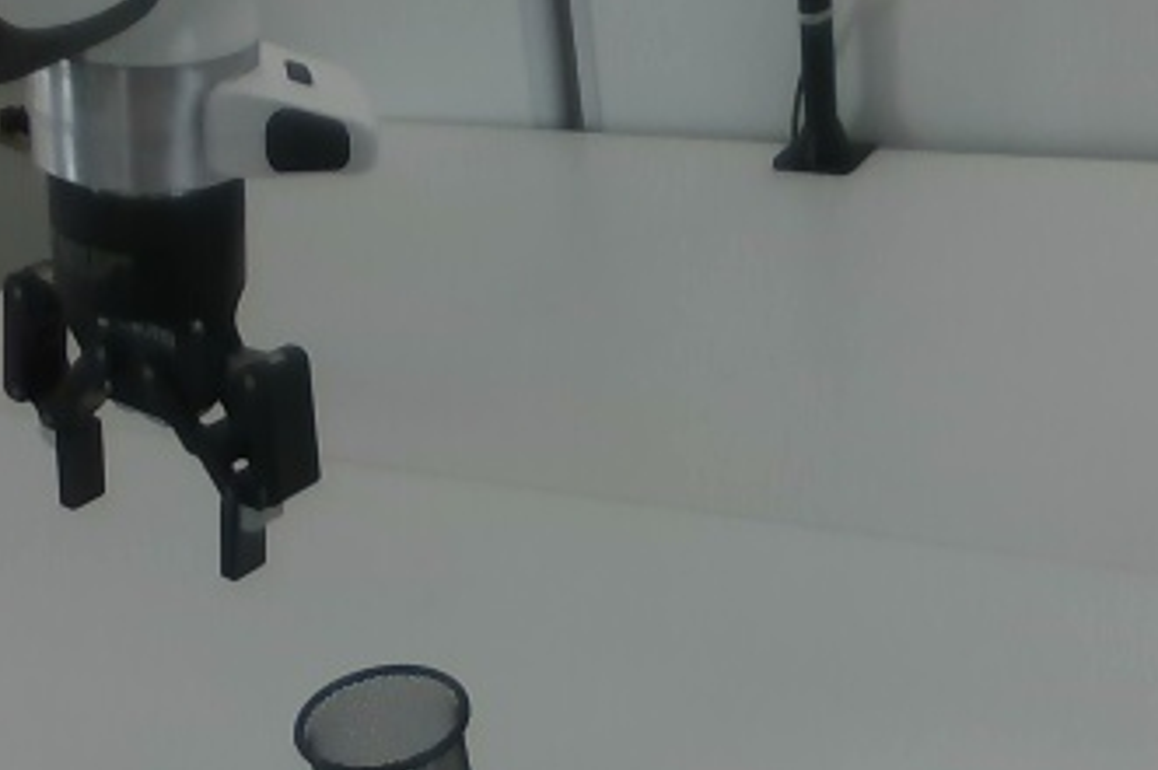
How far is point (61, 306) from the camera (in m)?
0.873
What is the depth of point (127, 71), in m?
0.753
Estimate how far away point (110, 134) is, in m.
0.766
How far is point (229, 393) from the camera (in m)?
0.861
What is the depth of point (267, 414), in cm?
81.8
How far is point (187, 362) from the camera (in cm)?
83.4
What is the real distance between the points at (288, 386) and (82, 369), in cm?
9.6
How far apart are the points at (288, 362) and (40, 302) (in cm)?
12.4
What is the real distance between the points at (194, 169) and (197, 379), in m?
0.090
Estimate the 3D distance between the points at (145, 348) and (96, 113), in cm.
11.1
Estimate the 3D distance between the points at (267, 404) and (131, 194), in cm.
9.3
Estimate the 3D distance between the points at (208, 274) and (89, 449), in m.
0.134
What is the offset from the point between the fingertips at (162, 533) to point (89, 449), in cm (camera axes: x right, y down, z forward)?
-3.3, -3.6, 0.9
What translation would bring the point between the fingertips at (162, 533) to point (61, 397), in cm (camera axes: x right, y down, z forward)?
-3.9, -5.6, -1.8
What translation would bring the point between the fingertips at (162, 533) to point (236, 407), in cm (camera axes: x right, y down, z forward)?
3.7, -5.0, -4.2
